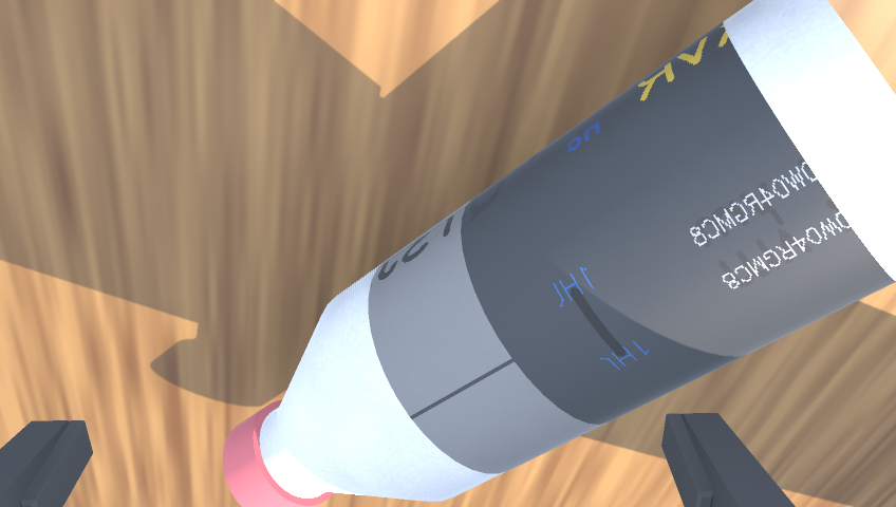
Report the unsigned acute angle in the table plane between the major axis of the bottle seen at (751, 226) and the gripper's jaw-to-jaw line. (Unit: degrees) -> 43 deg
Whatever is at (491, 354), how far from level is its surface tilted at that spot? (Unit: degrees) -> 35 deg
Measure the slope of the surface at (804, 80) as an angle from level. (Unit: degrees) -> 61 deg
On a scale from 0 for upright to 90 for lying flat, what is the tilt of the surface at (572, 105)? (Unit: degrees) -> 90 deg
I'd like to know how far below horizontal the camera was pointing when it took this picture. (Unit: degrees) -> 48 deg
